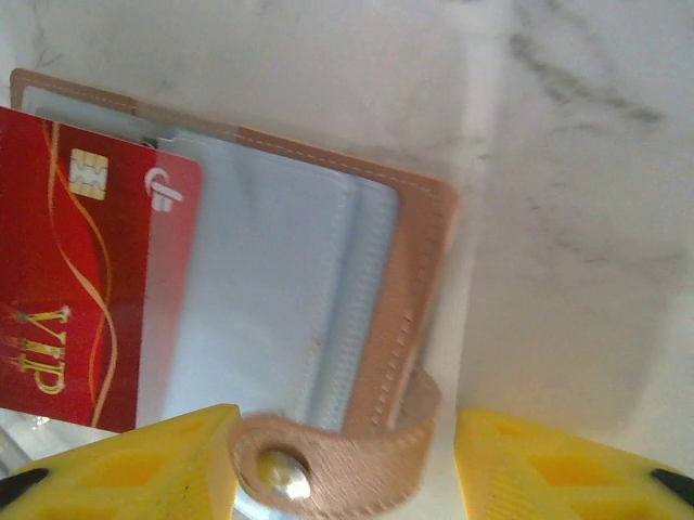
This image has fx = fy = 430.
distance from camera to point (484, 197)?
86 millimetres
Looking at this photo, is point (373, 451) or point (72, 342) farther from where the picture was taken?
point (72, 342)
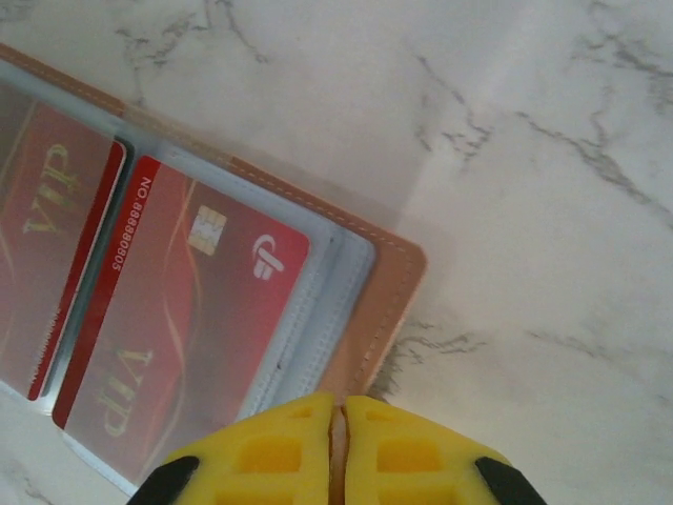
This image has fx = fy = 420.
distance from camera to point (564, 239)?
95 millimetres
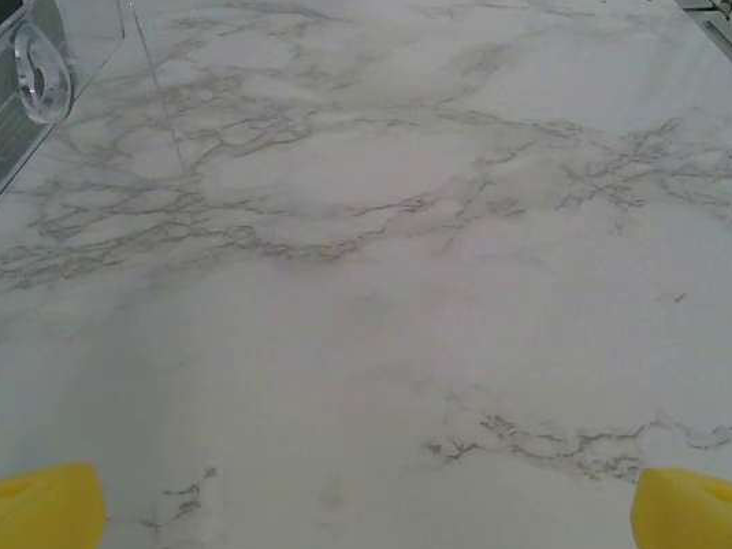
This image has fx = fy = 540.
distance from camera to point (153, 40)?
315 millimetres
